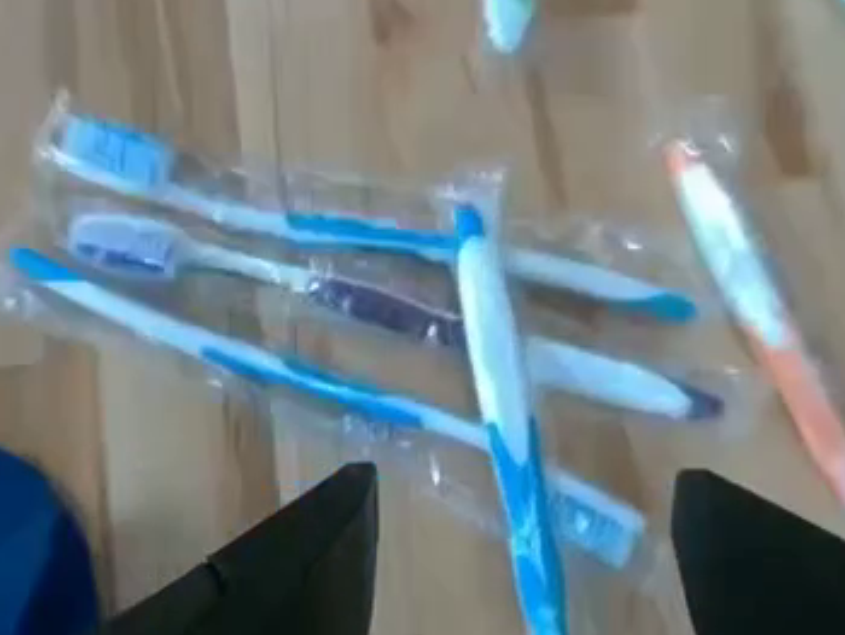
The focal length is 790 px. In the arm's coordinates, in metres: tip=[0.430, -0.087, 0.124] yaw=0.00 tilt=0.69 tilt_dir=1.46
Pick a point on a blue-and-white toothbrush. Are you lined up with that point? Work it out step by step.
Blue-and-white toothbrush: pixel (602, 522)
Going straight down, the gripper lands at: (461, 584)
Offset right in the picture ~ 0.038 m
Offset up in the picture ~ 0.016 m
Picture right, in the arm's axes = (cos(yaw), sin(yaw)) = (cos(0.00), sin(0.00)) = (1.000, 0.000)
Picture up, in the arm's axes = (-sin(yaw), cos(yaw)) = (0.000, 1.000)
Move = offset right * picture right + offset up * picture up = 0.038 * (1.000, 0.000) + 0.016 * (0.000, 1.000) = (0.038, 0.016) m
Goal = tip + move = (0.430, -0.087) + (0.038, 0.016) = (0.468, -0.071) m
Distance to move = sqrt(0.038**2 + 0.016**2) = 0.041 m
Lined up (within 0.02 m)? 0.041 >= 0.02, so no
